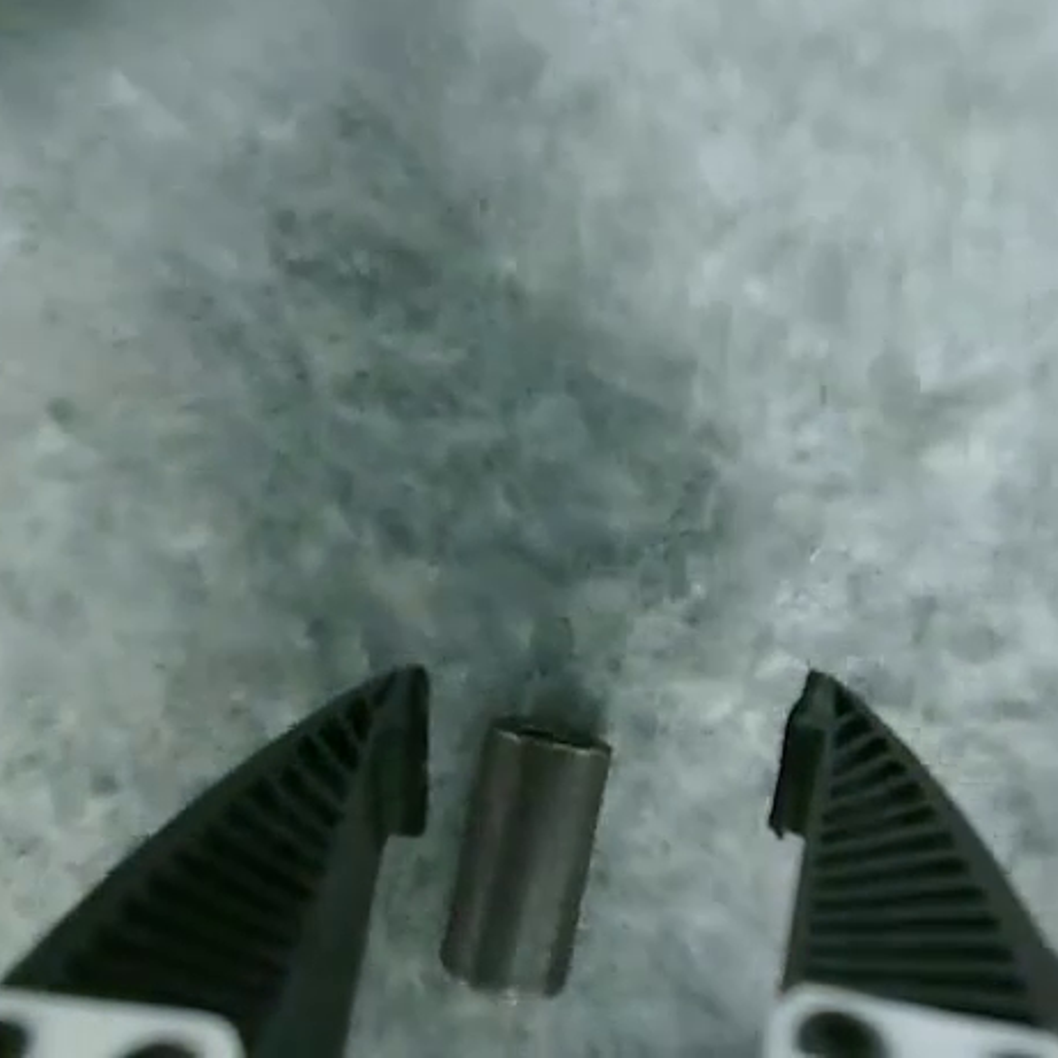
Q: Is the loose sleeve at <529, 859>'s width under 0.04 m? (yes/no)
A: Yes.
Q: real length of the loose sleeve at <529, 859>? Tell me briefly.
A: Approximately 0.035 m.
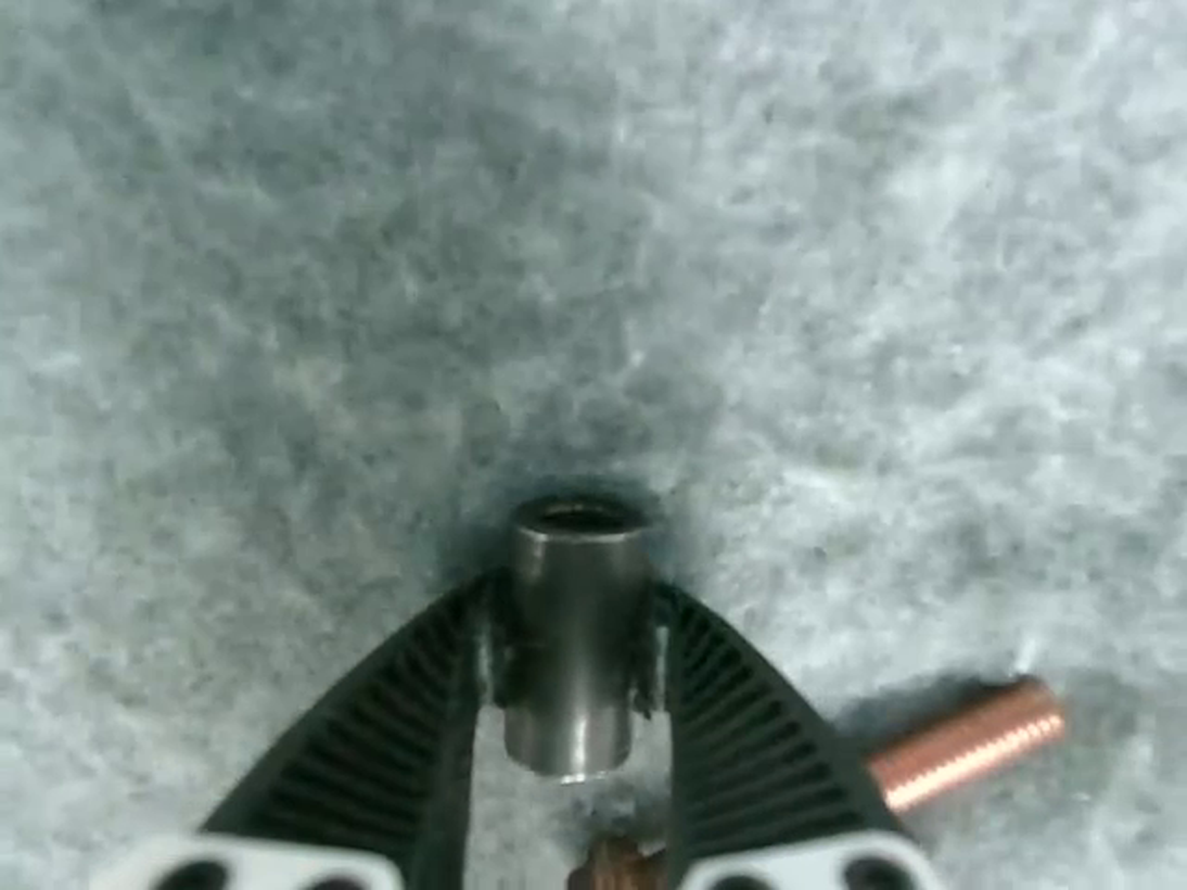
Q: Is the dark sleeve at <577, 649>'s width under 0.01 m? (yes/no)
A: No.
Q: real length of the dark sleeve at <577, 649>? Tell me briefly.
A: Approximately 0.038 m.
